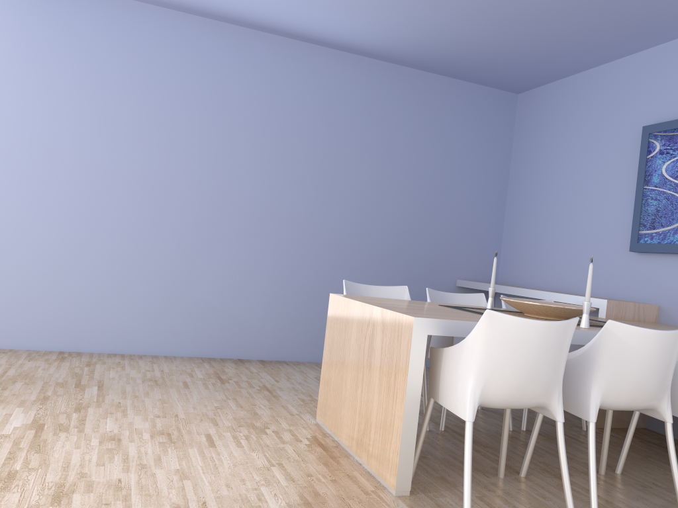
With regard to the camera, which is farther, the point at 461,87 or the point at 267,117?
the point at 461,87

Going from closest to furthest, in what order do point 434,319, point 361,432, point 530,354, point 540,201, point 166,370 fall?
1. point 530,354
2. point 434,319
3. point 361,432
4. point 166,370
5. point 540,201

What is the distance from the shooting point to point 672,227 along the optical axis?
389 centimetres

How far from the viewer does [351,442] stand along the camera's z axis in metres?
2.79

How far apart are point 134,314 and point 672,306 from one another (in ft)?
12.6

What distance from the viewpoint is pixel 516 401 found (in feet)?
7.43

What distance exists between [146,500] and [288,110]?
3.53m

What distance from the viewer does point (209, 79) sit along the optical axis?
468cm

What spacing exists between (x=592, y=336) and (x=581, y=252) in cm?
223

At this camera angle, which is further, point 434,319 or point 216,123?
point 216,123

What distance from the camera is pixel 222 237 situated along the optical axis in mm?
4758

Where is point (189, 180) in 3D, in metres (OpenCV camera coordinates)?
(-1.18, -0.58, 4.65)

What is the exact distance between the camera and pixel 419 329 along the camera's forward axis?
2354mm

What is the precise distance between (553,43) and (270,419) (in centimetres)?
340

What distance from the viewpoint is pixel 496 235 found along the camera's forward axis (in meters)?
5.68

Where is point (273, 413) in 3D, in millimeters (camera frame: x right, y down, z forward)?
(-370, 907, 3332)

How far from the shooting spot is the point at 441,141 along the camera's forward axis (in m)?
5.43

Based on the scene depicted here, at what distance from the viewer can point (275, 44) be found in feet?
15.9

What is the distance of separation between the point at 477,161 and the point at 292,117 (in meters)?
1.85

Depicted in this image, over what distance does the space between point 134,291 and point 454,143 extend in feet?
10.2

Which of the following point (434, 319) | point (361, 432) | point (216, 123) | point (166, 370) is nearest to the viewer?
point (434, 319)

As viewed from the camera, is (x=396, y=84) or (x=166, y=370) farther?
(x=396, y=84)

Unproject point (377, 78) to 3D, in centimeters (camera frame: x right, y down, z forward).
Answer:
(34, -155, 519)
